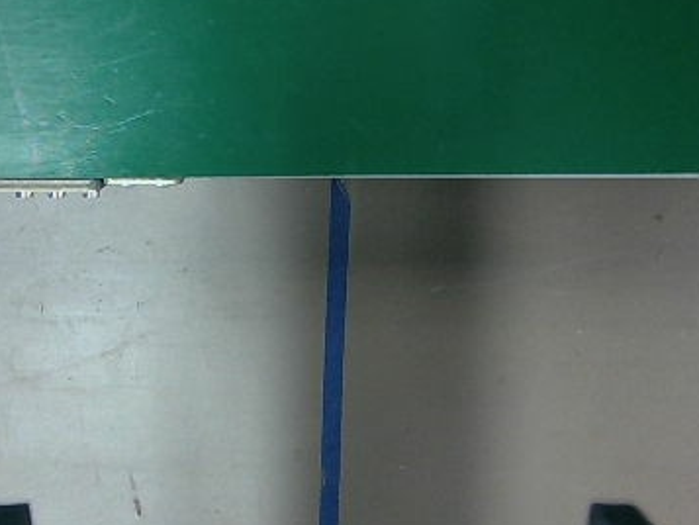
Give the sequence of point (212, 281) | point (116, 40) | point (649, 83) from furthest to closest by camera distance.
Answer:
point (212, 281) → point (649, 83) → point (116, 40)

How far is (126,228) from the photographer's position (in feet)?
1.473

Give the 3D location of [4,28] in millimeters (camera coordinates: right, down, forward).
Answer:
(-141, -96, 354)

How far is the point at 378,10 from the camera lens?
37.0 cm

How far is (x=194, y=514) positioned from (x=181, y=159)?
0.211 metres

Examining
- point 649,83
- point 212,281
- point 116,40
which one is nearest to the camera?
point 116,40

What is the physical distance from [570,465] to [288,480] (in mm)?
149

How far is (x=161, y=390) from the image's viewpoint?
1.544 feet

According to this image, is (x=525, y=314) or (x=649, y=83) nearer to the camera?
(x=649, y=83)

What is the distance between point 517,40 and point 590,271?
0.490 feet

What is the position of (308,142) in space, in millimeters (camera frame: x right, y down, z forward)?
(-17, -50, 378)

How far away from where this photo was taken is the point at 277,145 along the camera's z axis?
1.237 feet

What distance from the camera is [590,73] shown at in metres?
0.384

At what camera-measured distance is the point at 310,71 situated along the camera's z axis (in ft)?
1.221

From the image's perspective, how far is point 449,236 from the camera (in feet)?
1.535

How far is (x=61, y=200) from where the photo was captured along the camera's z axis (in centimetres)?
44.2

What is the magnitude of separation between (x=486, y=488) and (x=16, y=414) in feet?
0.822

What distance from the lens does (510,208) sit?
468 mm

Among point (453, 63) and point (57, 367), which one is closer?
point (453, 63)

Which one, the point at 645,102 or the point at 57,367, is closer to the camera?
the point at 645,102

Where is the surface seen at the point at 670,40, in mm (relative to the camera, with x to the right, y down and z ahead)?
(131, -92, 385)

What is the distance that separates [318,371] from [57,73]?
0.205 meters
